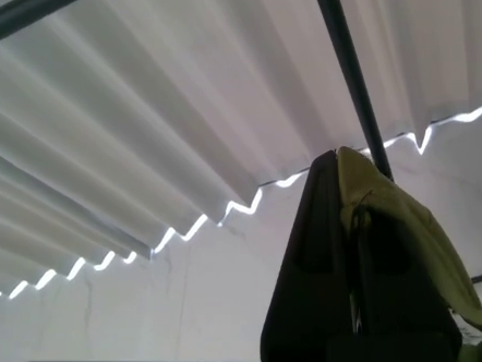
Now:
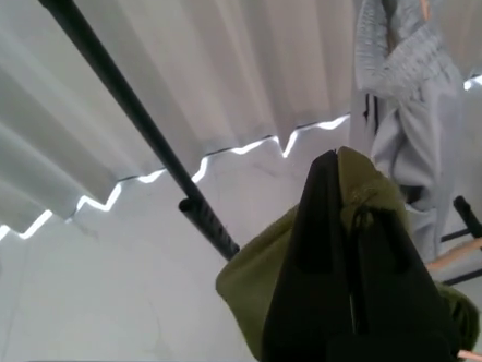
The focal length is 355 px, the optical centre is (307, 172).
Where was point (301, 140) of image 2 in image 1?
[437, 135]
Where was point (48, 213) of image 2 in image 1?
[204, 217]
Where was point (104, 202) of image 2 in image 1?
[249, 206]
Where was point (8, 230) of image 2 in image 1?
[173, 232]
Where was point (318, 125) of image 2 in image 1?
[455, 119]
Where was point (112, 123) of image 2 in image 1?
[257, 130]
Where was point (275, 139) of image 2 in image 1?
[409, 135]
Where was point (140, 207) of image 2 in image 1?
[280, 210]
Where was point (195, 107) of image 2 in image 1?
[331, 108]
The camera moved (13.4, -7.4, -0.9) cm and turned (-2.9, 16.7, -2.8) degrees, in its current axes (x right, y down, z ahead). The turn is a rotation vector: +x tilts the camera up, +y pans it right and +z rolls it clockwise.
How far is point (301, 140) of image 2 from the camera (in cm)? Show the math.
Match in image 1: (437, 135)
Lens distortion: small
With the camera's turn undone = (437, 135) rotated by (2.9, -16.7, 2.8) degrees = (331, 123)
Parallax in x = 331 - 301 = 30 px
Pixels from centre = 331 - 307 = 24 px
Depth = (focal length * move right - pixels from centre * move ahead) / parallax = (355 * 13.4 - 24 * (-0.9)) / 30 = (4757 - (-21.6)) / 30 = 4778.6 / 30 = 159.3 cm
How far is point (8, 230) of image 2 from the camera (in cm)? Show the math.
Match in image 1: (173, 232)
Lens distortion: too large to triangulate
Estimated depth: about 145.7 cm
